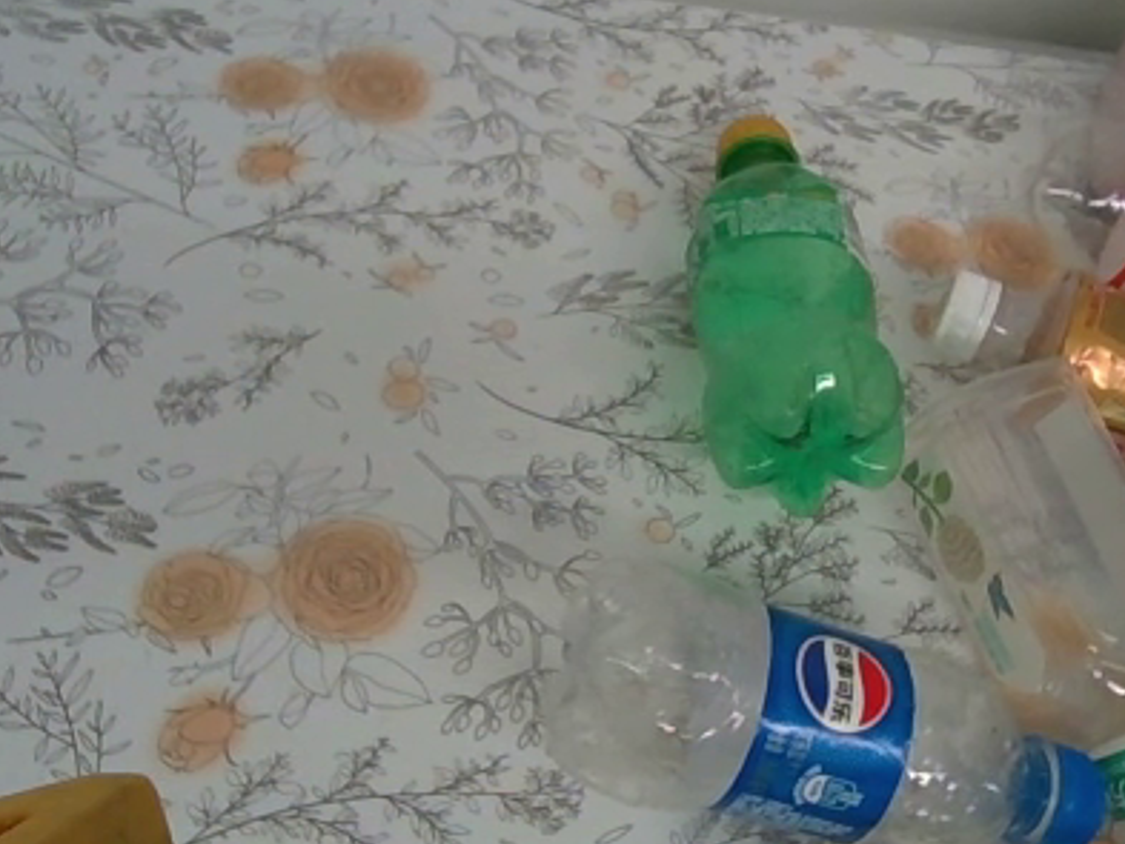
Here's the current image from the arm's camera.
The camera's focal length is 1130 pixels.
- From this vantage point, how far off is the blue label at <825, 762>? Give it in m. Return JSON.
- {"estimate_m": 0.279}
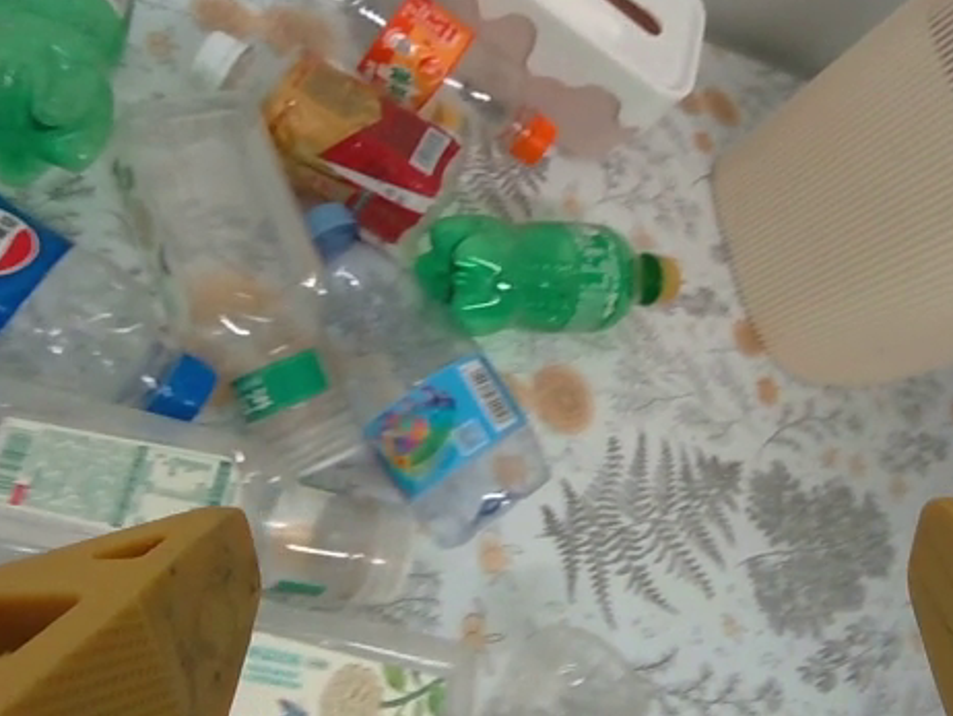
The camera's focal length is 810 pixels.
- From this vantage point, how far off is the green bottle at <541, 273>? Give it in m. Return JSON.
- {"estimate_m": 0.411}
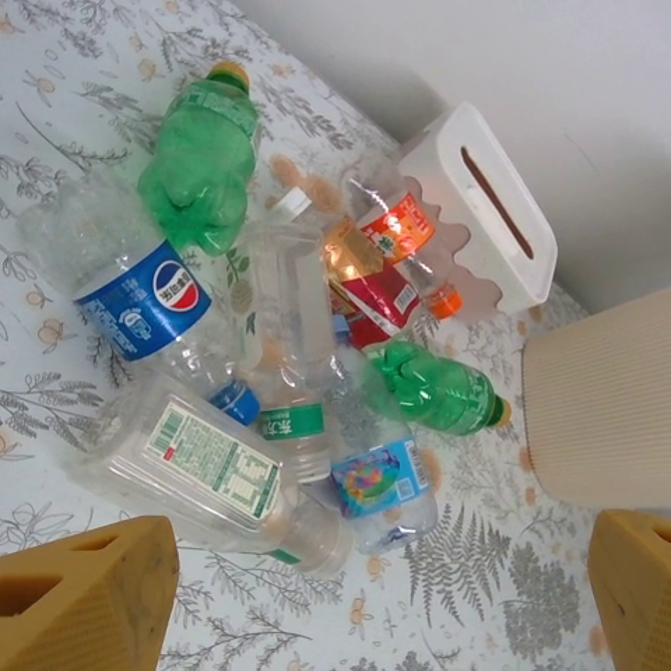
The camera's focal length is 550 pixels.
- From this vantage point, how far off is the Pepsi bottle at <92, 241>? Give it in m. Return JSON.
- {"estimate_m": 0.257}
